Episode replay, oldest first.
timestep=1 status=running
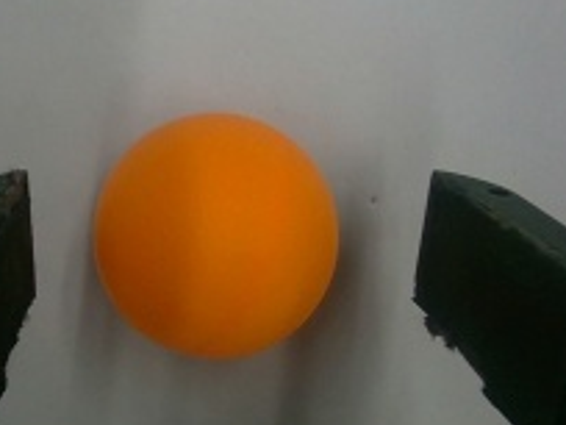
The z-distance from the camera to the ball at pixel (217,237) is 0.088 metres.
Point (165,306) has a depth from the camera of 0.091 metres.
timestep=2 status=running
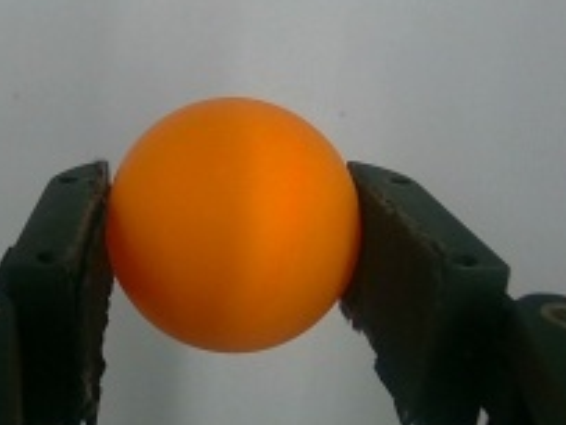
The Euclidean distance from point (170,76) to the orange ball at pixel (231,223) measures 0.166 metres.
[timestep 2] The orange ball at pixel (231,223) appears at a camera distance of 0.073 metres.
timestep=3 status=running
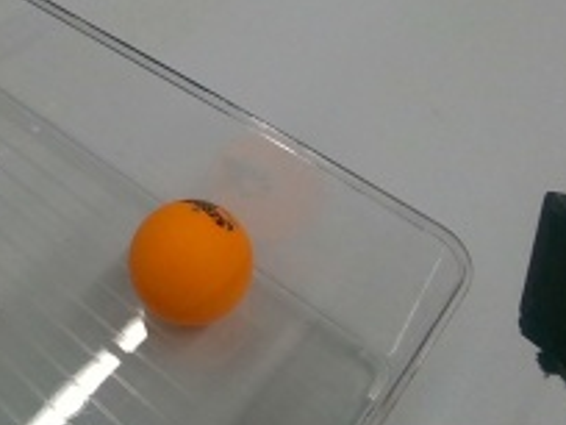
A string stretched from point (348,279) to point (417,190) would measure 0.050 metres.
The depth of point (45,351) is 0.203 metres.
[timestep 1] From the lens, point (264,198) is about 0.090 metres away.
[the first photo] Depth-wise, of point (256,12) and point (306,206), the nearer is point (306,206).
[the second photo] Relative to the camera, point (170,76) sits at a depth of 0.226 metres.
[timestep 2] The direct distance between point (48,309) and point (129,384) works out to 0.174 metres.
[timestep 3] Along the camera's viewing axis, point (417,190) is 0.251 metres out.
